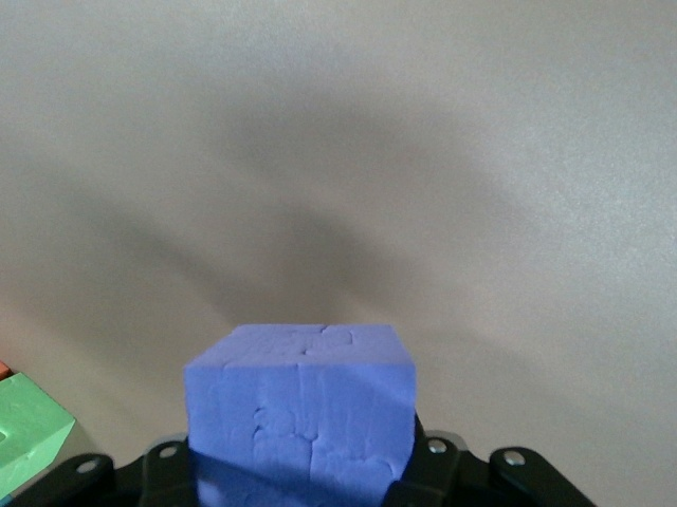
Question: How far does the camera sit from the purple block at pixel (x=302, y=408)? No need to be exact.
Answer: 0.10 m

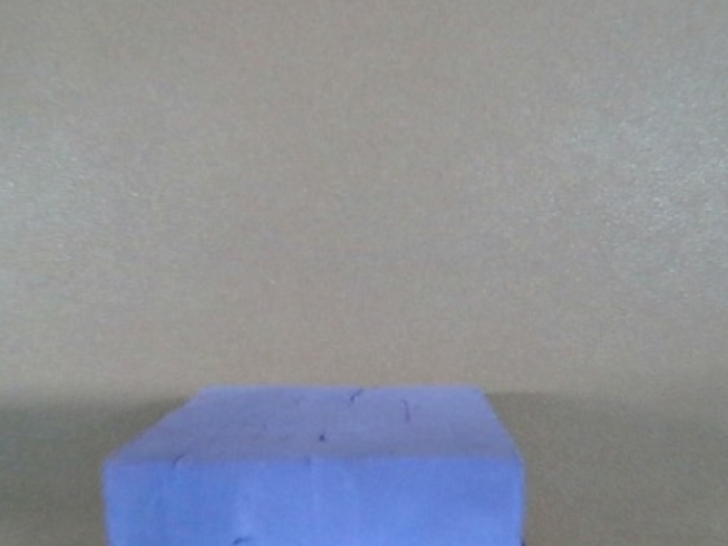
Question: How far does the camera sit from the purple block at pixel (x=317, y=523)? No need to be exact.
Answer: 0.10 m

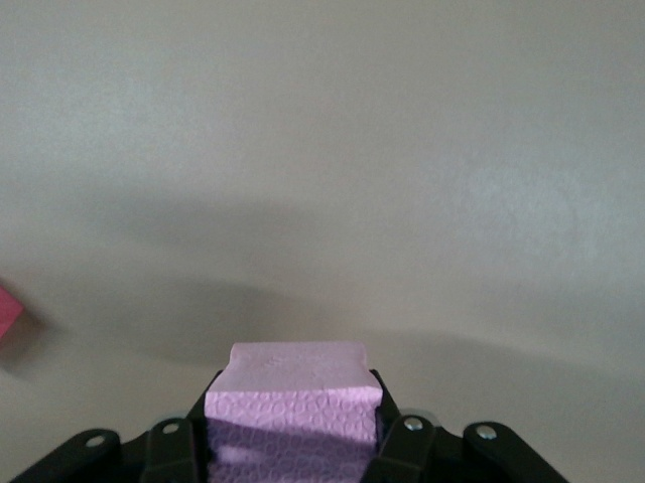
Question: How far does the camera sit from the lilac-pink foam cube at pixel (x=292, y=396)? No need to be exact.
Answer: 0.13 m

